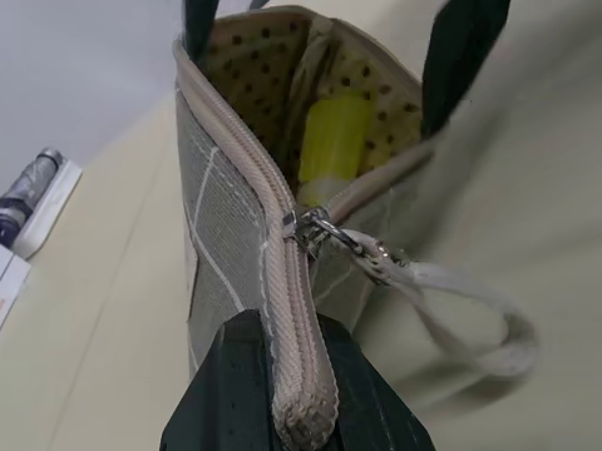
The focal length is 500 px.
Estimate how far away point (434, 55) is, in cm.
16.0
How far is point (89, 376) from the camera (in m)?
0.33
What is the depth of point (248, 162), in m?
0.10
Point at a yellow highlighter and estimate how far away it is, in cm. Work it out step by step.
Position in the image: (336, 127)
Endpoints: (302, 144), (361, 156)
Apparent span = sqrt((361 - 302)^2 + (156 - 144)^2) = 60 px
Real span ≈ 2.3 cm
Distance = focal length * real span / apparent span = 500 * 2.3 / 60 = 19.2 cm
